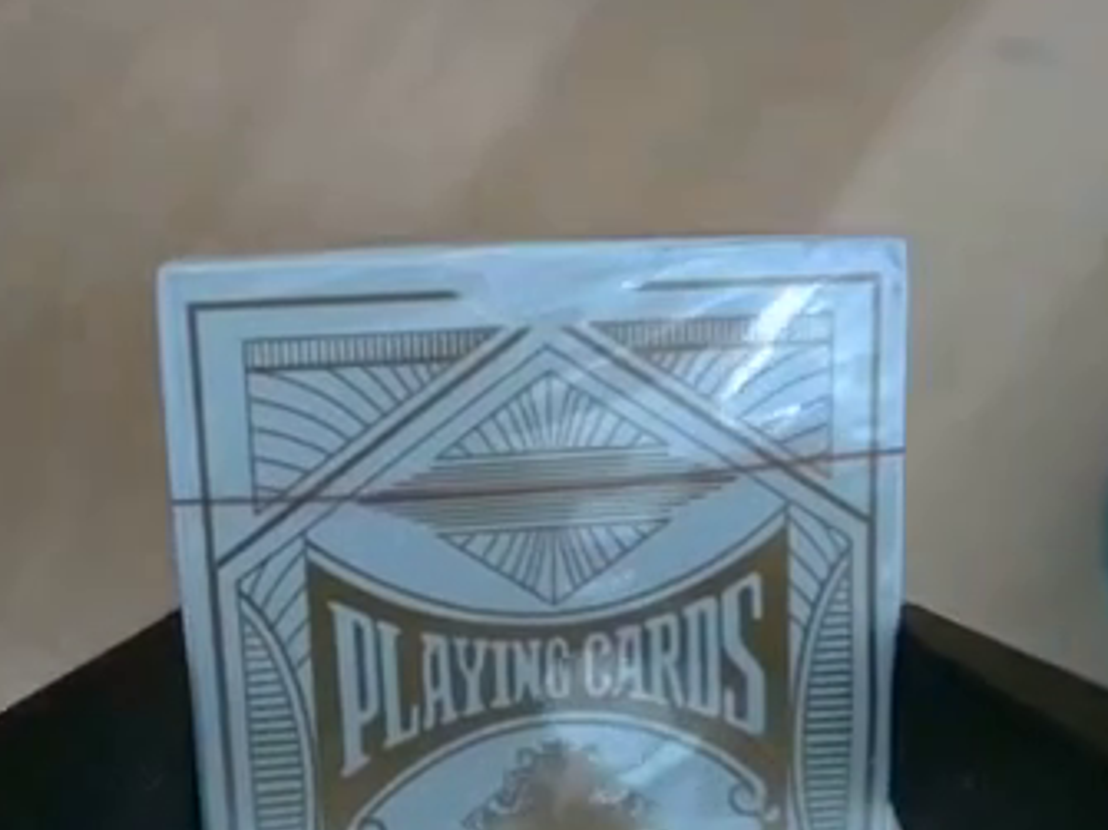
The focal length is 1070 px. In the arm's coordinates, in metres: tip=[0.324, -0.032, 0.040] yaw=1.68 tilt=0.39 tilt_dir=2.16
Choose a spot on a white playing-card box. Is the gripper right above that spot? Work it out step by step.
White playing-card box: pixel (537, 659)
Where the gripper would land: (538, 647)
Offset right in the picture ≈ -0.006 m
Offset up in the picture ≈ 0.005 m
Picture right, in the arm's axes = (cos(yaw), sin(yaw)) = (cos(1.68), sin(1.68)) = (-0.109, 0.994)
Picture up, in the arm's axes = (-sin(yaw), cos(yaw)) = (-0.994, -0.109)
Move = offset right × picture right + offset up × picture up = -0.006 × (-0.109, 0.994) + 0.005 × (-0.994, -0.109) = (-0.004, -0.007) m
New position = tip + move = (0.324, -0.032) + (-0.004, -0.007) = (0.320, -0.039) m
Length of the move = √((-0.004)² + (-0.007)²) = 0.008 m
Lined up (within 0.02 m)? 0.008 < 0.02, so yes
